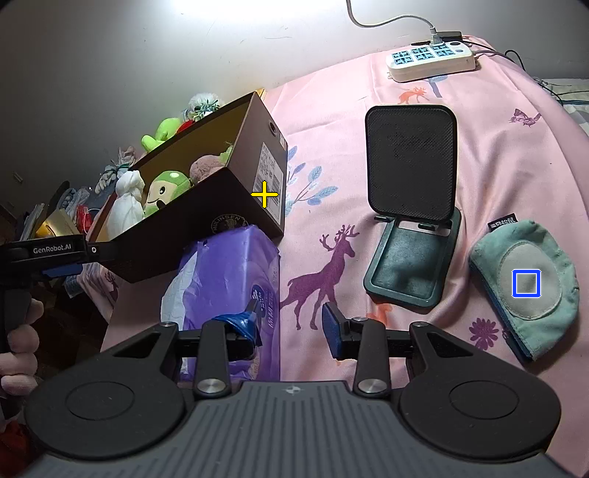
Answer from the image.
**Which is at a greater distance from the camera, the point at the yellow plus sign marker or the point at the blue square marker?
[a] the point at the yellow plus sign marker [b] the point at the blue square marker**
a

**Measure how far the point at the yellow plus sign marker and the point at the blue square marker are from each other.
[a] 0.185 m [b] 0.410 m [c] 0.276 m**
c

